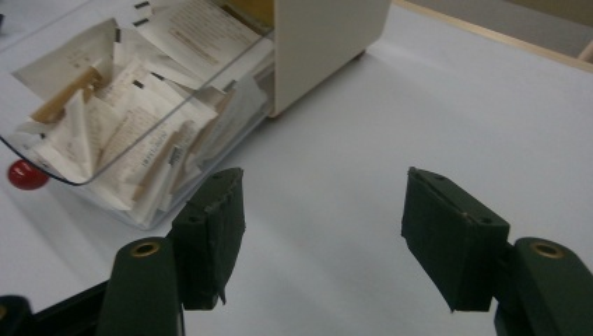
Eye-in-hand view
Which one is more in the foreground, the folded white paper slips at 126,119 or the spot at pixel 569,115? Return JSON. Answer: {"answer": "folded white paper slips at 126,119"}
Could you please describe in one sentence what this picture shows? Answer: The picture shows the two dark fingers of a gripper over a white tabletop, beside a clear plastic bin filled with printed paper packets, with a cream-coloured box-like object behind it and a small round red object nearby.
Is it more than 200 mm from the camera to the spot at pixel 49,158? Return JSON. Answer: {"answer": false}
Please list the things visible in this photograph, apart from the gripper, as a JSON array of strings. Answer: ["clear plastic bin", "paper packets with printed text", "cream-coloured box-like object", "small round red object", "white tabletop"]
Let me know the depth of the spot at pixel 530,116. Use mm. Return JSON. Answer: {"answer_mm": 261}
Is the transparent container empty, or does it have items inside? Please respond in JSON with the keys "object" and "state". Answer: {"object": "transparent container", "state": "has items inside"}
